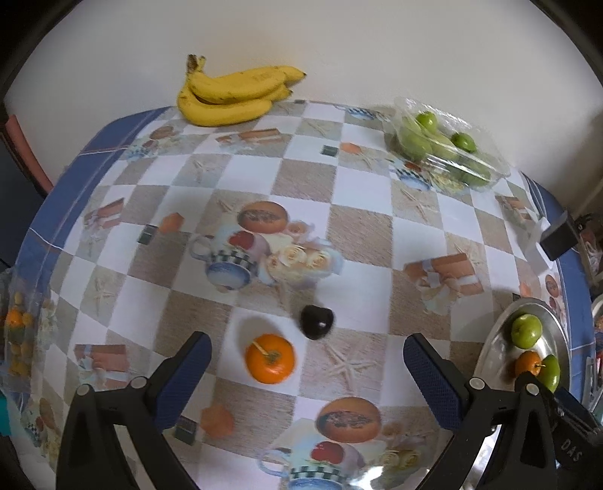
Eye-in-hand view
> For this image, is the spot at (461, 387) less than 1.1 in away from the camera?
No.
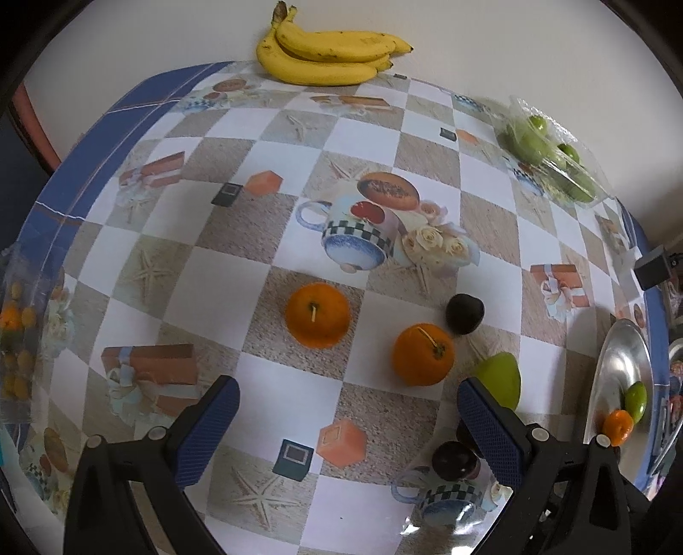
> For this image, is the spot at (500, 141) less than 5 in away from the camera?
No.
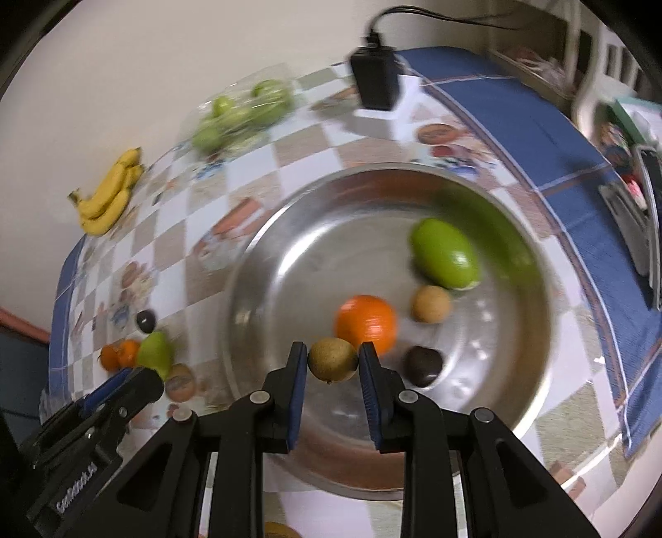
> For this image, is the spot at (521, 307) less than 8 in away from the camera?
Yes.
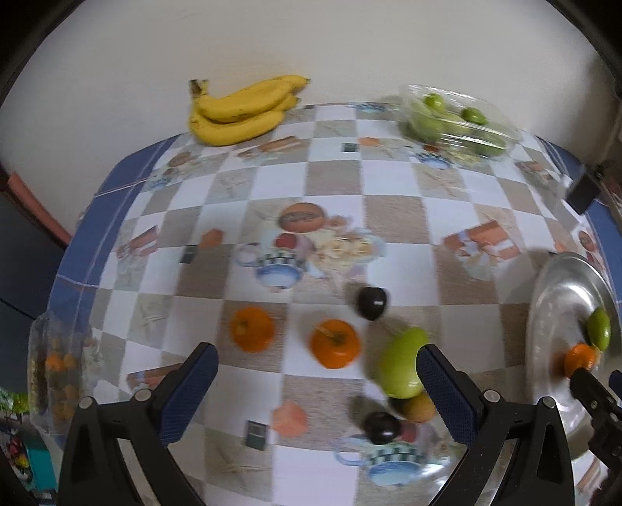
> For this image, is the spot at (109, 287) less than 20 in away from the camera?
Yes.
